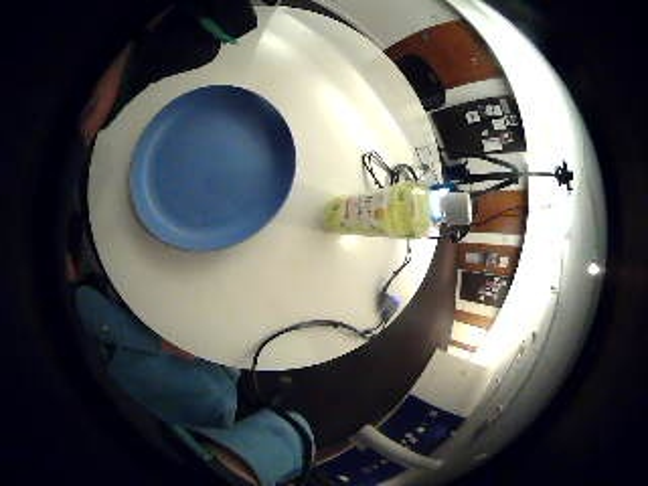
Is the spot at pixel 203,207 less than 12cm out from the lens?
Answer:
No
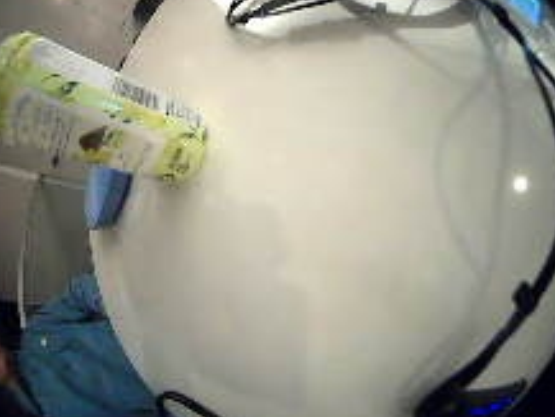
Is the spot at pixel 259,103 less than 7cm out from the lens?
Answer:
No
